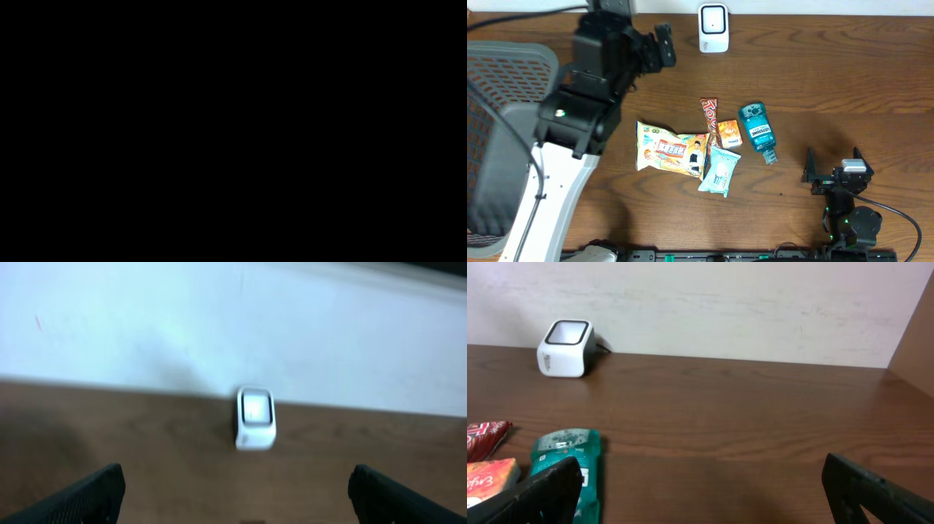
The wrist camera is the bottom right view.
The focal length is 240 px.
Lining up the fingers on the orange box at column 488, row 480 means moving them 209 millimetres left and 106 millimetres down.
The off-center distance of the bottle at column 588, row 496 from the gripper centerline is 111 millimetres left.
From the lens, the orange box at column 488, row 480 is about 233 millimetres away.
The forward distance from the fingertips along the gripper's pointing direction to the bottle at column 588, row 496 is 99 millimetres.
